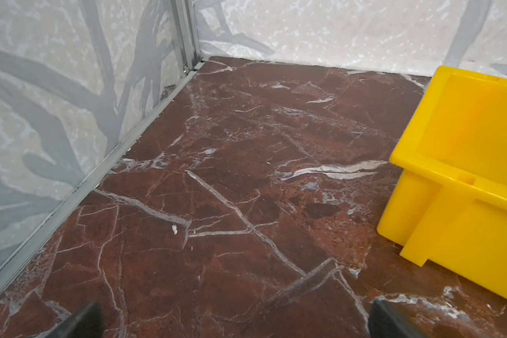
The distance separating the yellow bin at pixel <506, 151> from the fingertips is 24 centimetres.
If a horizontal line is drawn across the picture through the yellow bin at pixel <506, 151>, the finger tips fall below it.
